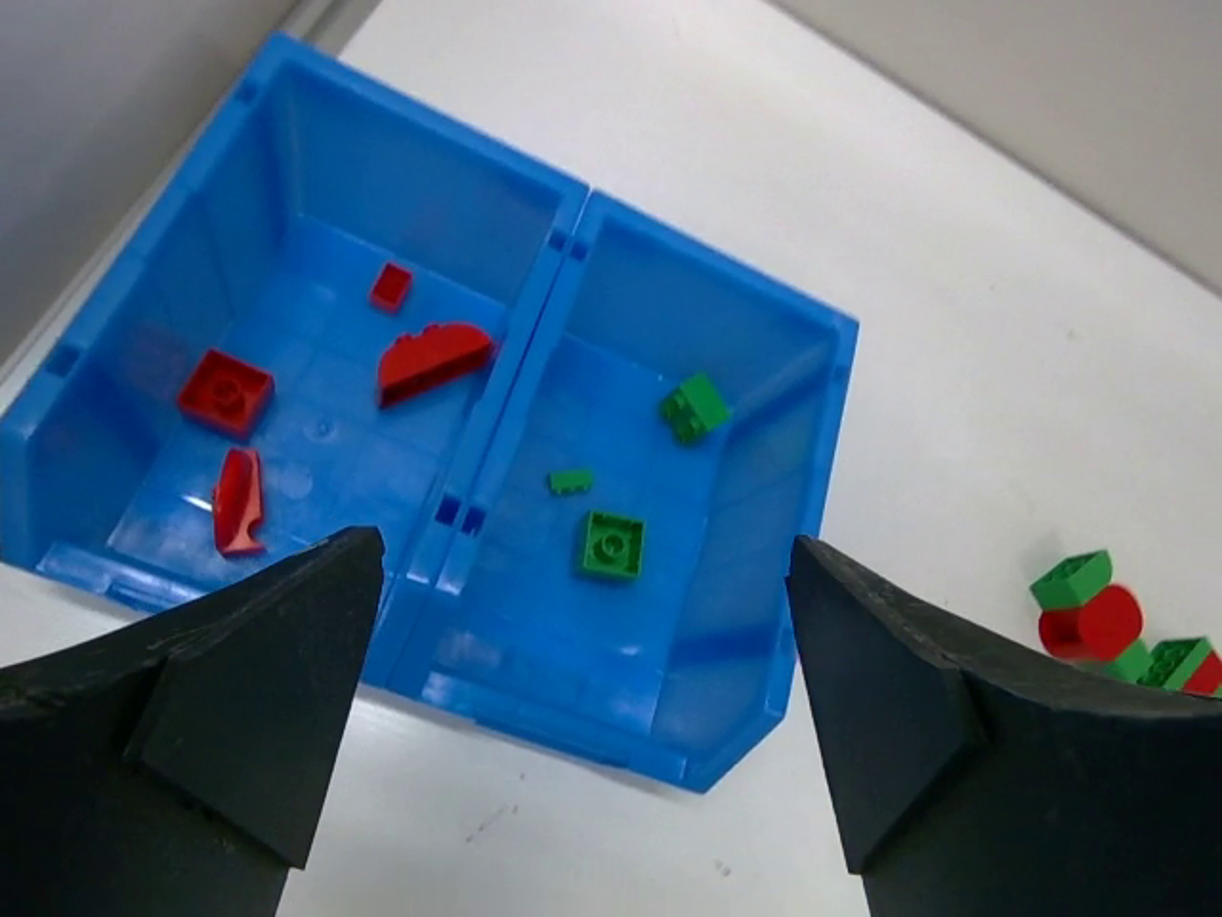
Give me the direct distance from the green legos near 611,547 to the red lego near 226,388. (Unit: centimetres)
20.8 cm

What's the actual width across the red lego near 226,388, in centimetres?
3.6 cm

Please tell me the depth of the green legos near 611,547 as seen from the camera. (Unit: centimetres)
40.8 cm

